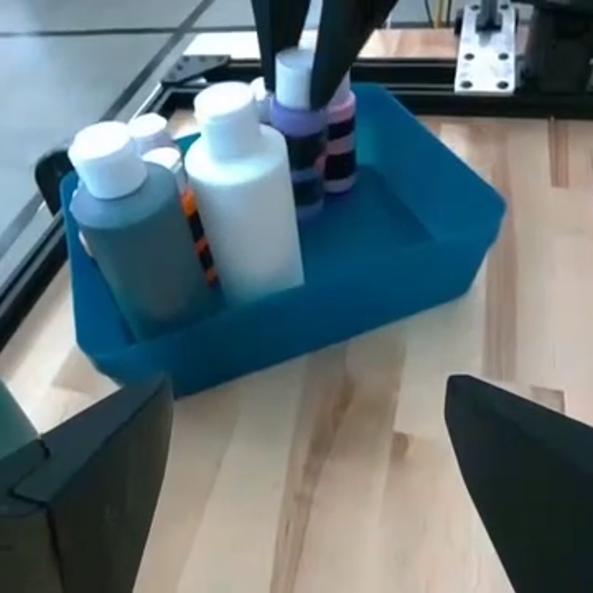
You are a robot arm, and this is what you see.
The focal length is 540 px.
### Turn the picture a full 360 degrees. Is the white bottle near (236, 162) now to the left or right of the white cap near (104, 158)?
right

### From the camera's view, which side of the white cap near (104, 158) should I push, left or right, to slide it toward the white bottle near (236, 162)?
left

